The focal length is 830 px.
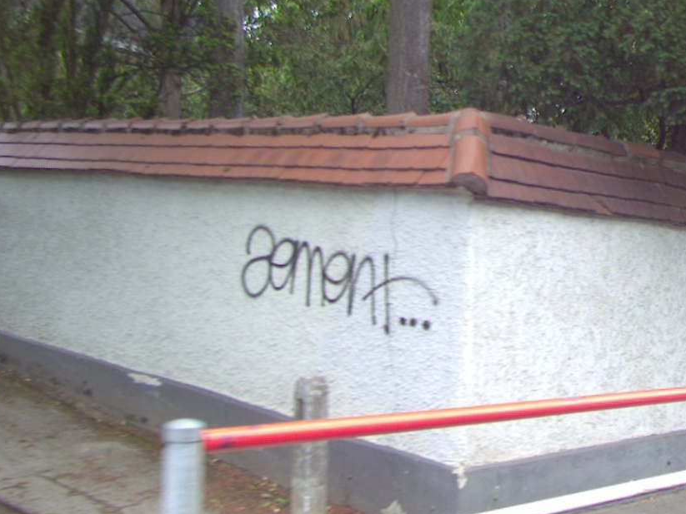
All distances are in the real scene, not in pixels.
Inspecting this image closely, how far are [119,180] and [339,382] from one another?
268cm

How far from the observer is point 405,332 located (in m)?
4.61

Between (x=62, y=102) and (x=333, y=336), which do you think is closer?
(x=333, y=336)

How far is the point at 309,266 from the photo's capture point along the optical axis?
5182mm

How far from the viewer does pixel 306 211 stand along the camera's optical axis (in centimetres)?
516

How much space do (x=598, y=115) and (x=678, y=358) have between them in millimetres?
1677

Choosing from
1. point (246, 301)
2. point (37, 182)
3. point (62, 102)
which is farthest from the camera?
point (62, 102)

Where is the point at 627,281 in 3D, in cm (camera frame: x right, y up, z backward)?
(181, -15, -508)

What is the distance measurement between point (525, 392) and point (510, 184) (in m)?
1.14

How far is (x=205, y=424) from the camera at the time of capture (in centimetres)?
578

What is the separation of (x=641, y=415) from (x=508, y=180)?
75.1 inches

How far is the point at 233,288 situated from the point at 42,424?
1.82 m

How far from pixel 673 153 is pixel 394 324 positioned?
350 centimetres

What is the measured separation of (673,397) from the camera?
539cm

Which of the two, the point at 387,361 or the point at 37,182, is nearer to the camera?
the point at 387,361

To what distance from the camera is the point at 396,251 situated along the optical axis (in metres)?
4.64

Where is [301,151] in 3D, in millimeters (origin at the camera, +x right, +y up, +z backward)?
(-241, 625, -5206)

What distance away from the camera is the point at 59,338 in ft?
23.7

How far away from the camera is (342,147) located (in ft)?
16.4

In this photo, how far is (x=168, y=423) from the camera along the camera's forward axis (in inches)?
239

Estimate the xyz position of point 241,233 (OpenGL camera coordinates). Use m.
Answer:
(-0.65, 0.15, -5.60)

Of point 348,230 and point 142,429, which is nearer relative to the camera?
point 348,230

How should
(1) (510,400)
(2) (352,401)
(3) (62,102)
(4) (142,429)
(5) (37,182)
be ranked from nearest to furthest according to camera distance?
(1) (510,400), (2) (352,401), (4) (142,429), (5) (37,182), (3) (62,102)
